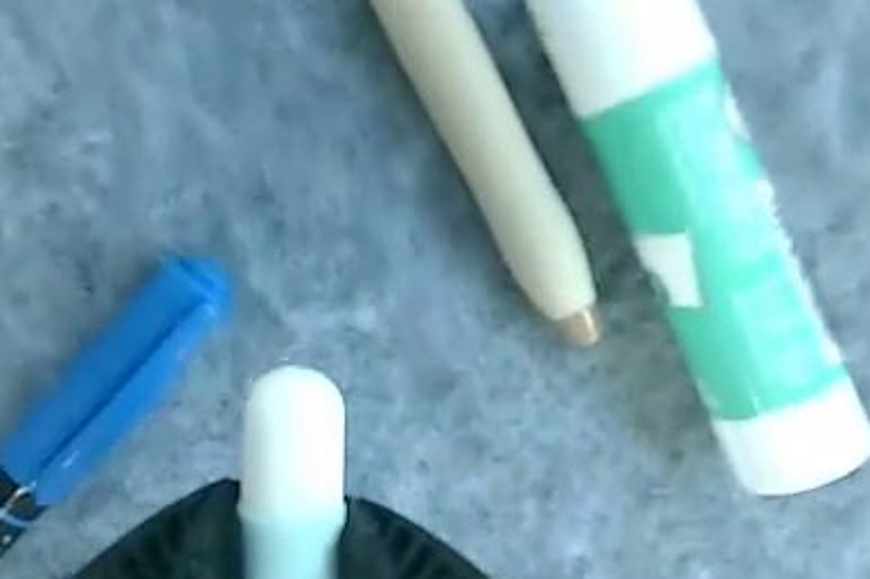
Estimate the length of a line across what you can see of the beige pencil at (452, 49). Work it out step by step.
Physical size ≈ 1.2 cm
Edge pixels: (407, 73), (481, 35)
Size in the image = √((481 − 407)² + (73 − 35)²) = 83 px
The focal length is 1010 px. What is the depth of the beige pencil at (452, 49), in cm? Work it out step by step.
Distance from the camera = focal length × physical size ÷ size in the image = 1010 × 1.2 ÷ 83 = 14.6 cm
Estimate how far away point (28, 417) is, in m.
0.147
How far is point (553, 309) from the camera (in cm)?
14.8
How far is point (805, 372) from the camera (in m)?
0.137
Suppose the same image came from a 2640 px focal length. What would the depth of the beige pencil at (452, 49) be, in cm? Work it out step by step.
Distance from the camera = focal length × physical size ÷ size in the image = 2640 × 1.2 ÷ 83 = 38.2 cm
